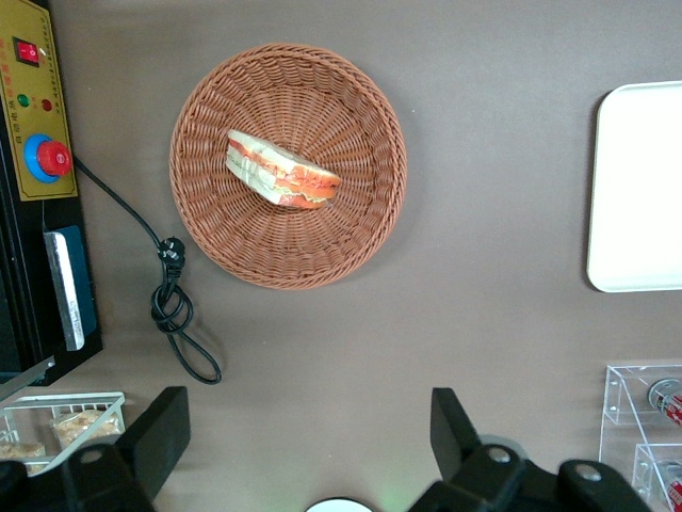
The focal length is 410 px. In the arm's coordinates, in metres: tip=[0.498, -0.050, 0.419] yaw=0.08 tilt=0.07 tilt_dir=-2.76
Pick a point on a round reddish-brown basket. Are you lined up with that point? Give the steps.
Round reddish-brown basket: pixel (299, 96)
Spot straight below the gripper: (353, 247)
Offset right in the picture ≈ -0.068 m
Offset up in the picture ≈ 0.190 m
Picture right, in the arm's axes = (cos(yaw), sin(yaw)) = (cos(0.08), sin(0.08)) = (0.997, 0.080)
Picture up, in the arm's axes = (-sin(yaw), cos(yaw)) = (-0.080, 0.997)
Move = offset right · picture right + offset up · picture up = -0.068 · (0.997, 0.080) + 0.190 · (-0.080, 0.997) = (-0.083, 0.184) m
Goal = tip + move = (0.498, -0.050) + (-0.083, 0.184) = (0.415, 0.134) m
Distance to move = √((-0.083)² + 0.184²) = 0.202 m
Lined up (within 0.02 m)? 0.202 ≥ 0.02, so no
